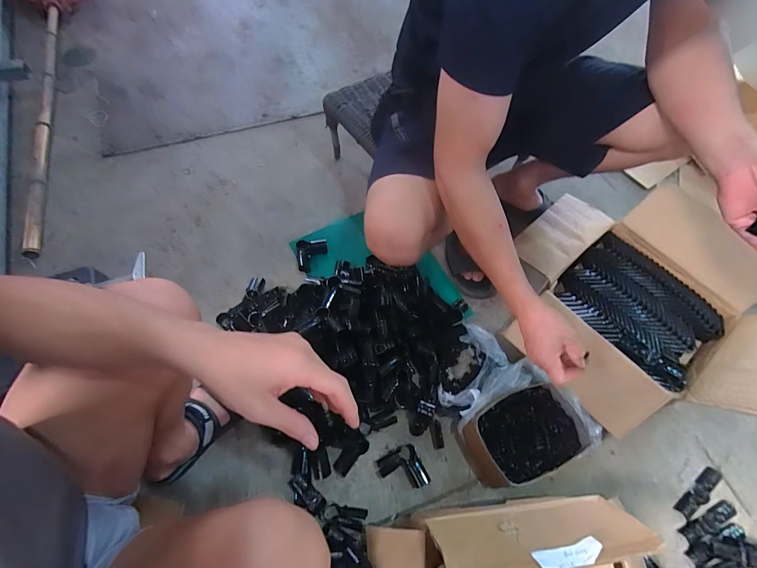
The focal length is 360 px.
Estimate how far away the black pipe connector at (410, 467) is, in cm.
71.2
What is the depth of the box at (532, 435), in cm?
72.7
